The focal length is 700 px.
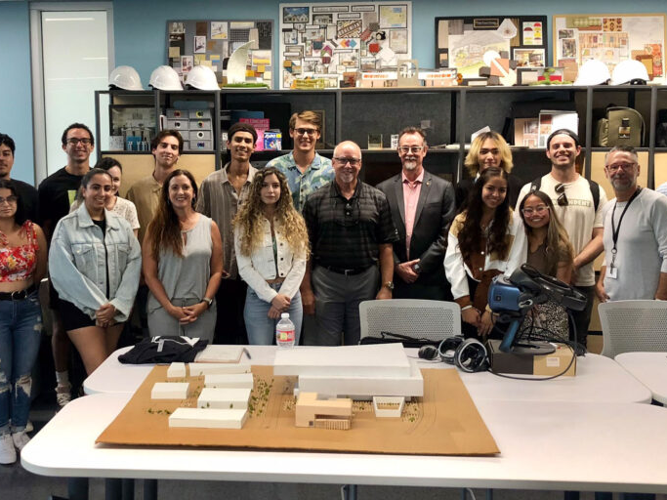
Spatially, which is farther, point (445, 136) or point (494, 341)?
point (445, 136)

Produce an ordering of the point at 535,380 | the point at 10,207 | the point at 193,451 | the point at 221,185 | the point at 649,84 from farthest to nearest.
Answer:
1. the point at 649,84
2. the point at 221,185
3. the point at 10,207
4. the point at 535,380
5. the point at 193,451

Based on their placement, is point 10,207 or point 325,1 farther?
point 325,1

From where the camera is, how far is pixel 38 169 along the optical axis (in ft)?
19.6

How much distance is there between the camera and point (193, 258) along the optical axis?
11.3ft

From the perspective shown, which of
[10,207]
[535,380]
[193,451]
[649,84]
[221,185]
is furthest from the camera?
[649,84]

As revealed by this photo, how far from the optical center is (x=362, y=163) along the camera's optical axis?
5.31 m

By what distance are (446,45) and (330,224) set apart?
257 cm

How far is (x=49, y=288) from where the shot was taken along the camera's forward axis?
4.04 metres

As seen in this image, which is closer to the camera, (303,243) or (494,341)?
(494,341)

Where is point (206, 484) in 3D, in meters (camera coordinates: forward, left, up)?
(3.20, 0.59, -1.08)

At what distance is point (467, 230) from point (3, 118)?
4.37 m

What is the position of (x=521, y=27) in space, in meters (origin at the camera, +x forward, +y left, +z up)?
(5.61, -1.47, 1.75)

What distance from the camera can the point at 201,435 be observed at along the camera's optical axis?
5.73 feet

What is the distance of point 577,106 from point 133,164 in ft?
10.9

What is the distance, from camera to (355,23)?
5.63 m

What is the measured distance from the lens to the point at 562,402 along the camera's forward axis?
2093 millimetres

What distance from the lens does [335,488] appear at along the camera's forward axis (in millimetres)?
3253

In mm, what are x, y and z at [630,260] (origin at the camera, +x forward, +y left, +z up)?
(3615, -1483, -51)

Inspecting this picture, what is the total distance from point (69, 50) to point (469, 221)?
13.3 ft

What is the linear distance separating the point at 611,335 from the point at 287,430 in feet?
5.64

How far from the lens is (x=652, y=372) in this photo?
241cm

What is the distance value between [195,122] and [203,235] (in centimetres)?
180
